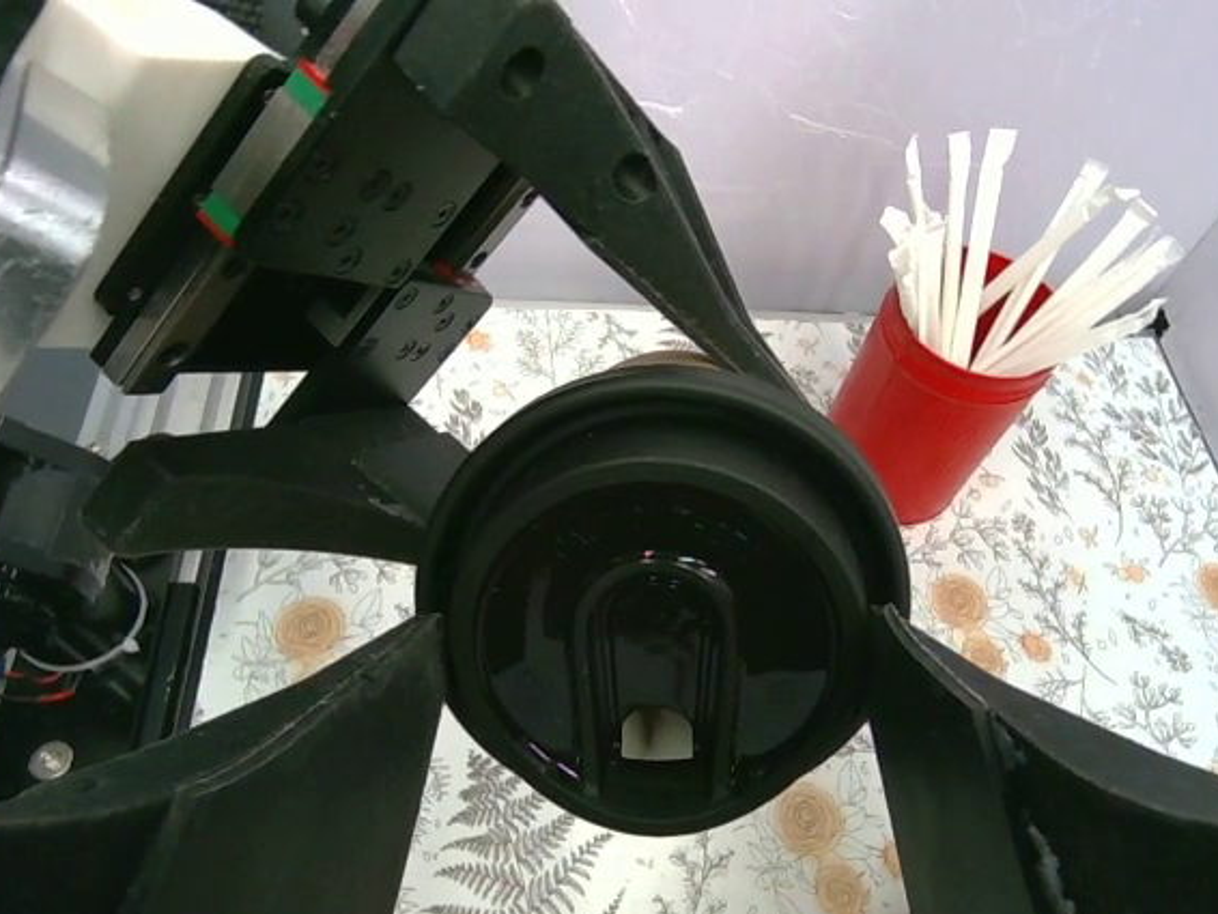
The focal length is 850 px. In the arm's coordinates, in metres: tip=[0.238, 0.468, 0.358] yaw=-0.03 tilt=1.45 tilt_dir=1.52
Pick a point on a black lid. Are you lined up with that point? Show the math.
Black lid: pixel (663, 558)
Spot straight below the gripper: (653, 634)
Error right in the image ≈ 0.000 m
Error up in the image ≈ 0.005 m
Image right, in the arm's axes = (cos(yaw), sin(yaw)) = (cos(-0.03), sin(-0.03)) = (1.000, -0.030)
Image up, in the arm's axes = (-sin(yaw), cos(yaw)) = (0.030, 1.000)
Move = error right × image right + error up × image up = 0.000 × (1.000, -0.030) + 0.005 × (0.030, 1.000) = (0.000, 0.005) m
Target = tip + move = (0.238, 0.468) + (0.000, 0.005) = (0.238, 0.473) m
Length of the move = √(0.000² + 0.005²) = 0.005 m
Lined up (within 0.02 m)? 0.005 < 0.02, so yes
